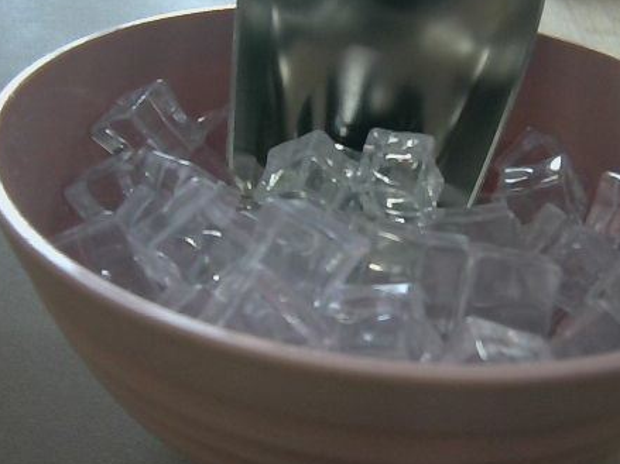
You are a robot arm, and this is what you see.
<question>If you measured straight from the ice @ (363, 250) to the surface at (274, 31) with a ruler, what would you get?</question>
<answer>Best guess: 3.3 inches.</answer>
<question>If you measured straight from the scoop @ (384, 23) to the surface at (88, 349) with a ruler, what would you get?</question>
<answer>Best guess: 5.2 inches.</answer>
<question>If you measured straight from the surface at (437, 419) to the surface at (19, 51) with a ruler, what would you get?</question>
<answer>Best guess: 15.0 inches.</answer>
<question>If you measured straight from the surface at (374, 95) to the surface at (519, 129) with a ruler, what would you get?</question>
<answer>Best guess: 2.5 inches.</answer>
<question>Is the scoop @ (384, 23) more remote from the camera than the ice @ (363, 250)?</question>
<answer>Yes</answer>
<question>Let me know whether the surface at (19, 51) is farther from the camera than 7.4 inches.</question>
<answer>Yes</answer>
<question>how much farther is the surface at (519, 129) compared to the surface at (88, 349)</question>
<answer>Roughly 4.2 inches farther from the camera.</answer>
<question>please estimate depth for the surface at (274, 31)</question>
<answer>8.4 inches, roughly.</answer>
